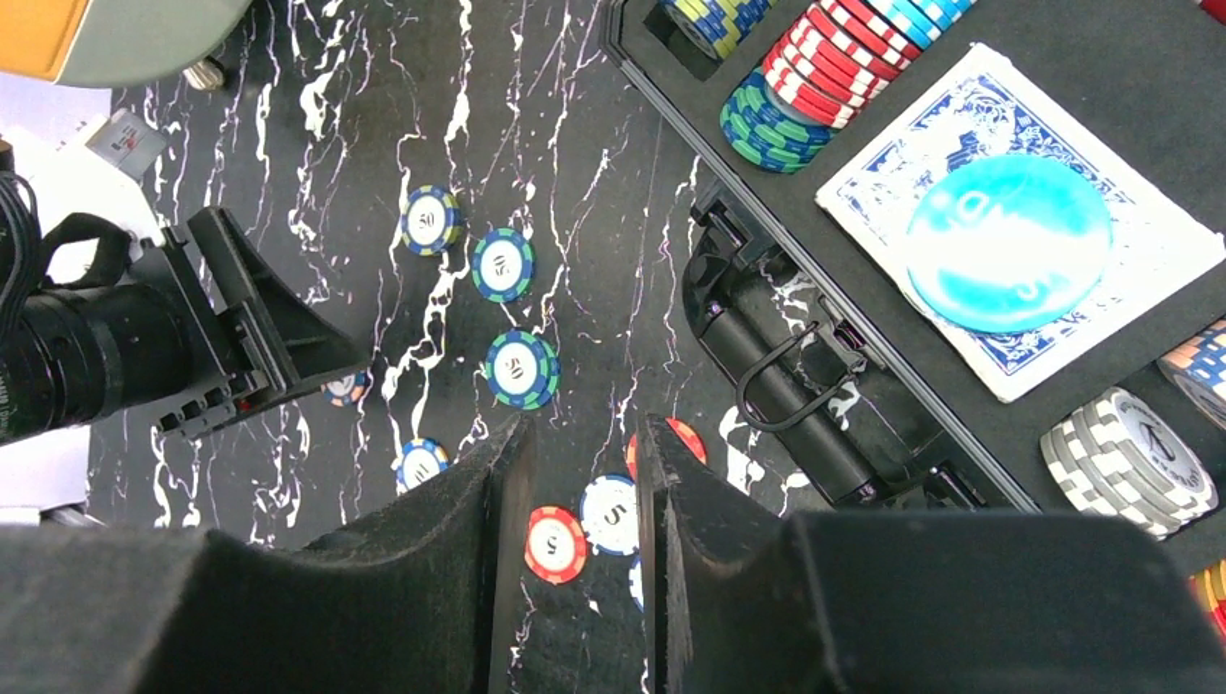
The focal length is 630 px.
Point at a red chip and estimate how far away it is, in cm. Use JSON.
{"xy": [555, 553], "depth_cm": 32.6}
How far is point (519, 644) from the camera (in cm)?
34.1
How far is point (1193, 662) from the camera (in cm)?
3.0
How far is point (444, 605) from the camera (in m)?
0.077
